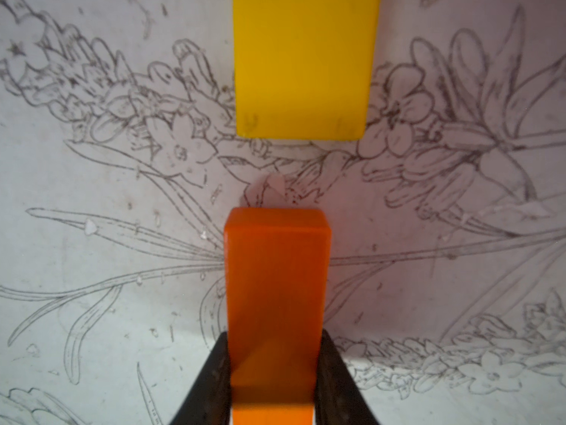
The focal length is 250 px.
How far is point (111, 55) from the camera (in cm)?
7.4
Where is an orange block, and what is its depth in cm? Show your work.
Pixel: (265, 312)
Opposite edges: (228, 320), (322, 320)
Size in the image = 322 - 228 = 94 px
True size ~ 2.9 cm
Depth = focal length * true size / size in the image = 250 * 2.9 / 94 = 7.7 cm
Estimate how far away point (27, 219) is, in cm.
9.5
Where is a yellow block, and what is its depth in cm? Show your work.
Pixel: (305, 23)
Opposite edges: (235, 59), (372, 59)
Size in the image = 372 - 235 = 137 px
True size ~ 3.1 cm
Depth = focal length * true size / size in the image = 250 * 3.1 / 137 = 5.7 cm
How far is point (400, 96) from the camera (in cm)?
6.9
